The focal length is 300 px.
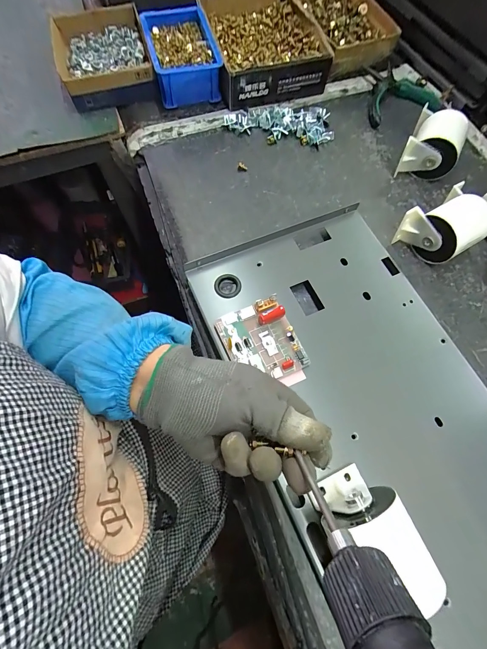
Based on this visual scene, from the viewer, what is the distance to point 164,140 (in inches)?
17.01

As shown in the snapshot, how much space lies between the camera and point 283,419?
211mm

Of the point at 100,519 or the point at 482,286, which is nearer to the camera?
the point at 100,519

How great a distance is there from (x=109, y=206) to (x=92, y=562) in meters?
0.944

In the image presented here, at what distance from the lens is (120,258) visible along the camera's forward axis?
906 mm

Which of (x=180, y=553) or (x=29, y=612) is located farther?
(x=180, y=553)

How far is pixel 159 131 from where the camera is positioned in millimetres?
430

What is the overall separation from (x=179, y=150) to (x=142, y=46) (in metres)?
0.199

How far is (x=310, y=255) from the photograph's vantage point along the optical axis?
0.367m

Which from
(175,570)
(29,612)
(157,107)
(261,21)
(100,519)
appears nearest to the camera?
(29,612)

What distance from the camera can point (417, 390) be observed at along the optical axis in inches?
13.45

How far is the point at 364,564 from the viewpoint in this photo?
0.123 meters

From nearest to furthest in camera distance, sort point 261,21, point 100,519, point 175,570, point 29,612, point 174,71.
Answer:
point 29,612 → point 100,519 → point 175,570 → point 174,71 → point 261,21

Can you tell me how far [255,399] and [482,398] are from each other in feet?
0.856

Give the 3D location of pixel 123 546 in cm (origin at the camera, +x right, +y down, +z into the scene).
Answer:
(-8.8, 16.2, 22.1)

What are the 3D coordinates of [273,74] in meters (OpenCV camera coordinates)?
(0.043, -0.362, 0.439)

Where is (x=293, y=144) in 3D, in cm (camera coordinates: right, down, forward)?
(7.4, -26.9, 45.3)

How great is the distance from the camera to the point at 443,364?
333 millimetres

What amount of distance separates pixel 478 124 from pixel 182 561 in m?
0.786

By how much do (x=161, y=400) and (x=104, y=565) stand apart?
0.110 metres

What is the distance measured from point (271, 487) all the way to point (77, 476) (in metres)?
0.168

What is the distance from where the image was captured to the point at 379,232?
15.97 inches

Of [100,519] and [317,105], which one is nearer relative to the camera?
[100,519]
